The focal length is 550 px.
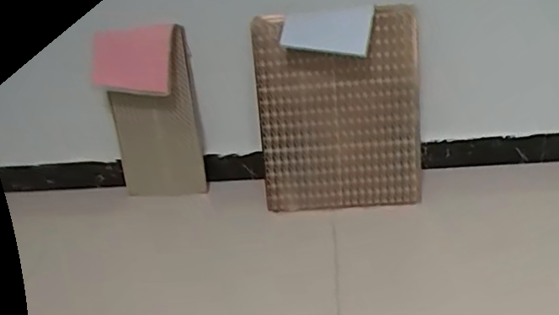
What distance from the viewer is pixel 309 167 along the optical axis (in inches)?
56.64

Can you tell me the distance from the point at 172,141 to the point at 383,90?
59.7 cm

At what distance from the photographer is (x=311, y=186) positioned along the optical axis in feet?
4.71

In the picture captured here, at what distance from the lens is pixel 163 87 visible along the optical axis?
1.42 metres

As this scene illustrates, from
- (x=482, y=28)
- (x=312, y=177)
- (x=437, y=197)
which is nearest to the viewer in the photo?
(x=482, y=28)

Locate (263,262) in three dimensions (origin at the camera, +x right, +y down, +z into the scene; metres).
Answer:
(-0.050, 0.320, 1.670)

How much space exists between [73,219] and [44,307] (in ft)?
1.01

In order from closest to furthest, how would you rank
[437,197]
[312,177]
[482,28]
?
1. [482,28]
2. [312,177]
3. [437,197]

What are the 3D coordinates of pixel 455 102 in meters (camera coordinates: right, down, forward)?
(0.473, -0.148, 1.474)

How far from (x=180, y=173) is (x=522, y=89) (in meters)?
0.99

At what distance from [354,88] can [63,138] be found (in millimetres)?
795

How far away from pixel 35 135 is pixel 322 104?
773 mm

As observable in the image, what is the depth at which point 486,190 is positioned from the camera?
1583 millimetres

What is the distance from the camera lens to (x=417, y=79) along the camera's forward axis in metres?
1.39

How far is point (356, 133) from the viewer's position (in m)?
1.40

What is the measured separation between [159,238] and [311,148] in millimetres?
583

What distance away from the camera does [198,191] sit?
5.237 feet

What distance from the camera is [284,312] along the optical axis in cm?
169.7

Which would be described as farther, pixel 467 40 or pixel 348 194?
pixel 348 194

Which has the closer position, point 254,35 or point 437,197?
point 254,35

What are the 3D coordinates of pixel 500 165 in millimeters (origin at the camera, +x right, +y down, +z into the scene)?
(633, 23, 1567)

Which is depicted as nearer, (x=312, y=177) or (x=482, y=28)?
(x=482, y=28)

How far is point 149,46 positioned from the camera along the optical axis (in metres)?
1.31
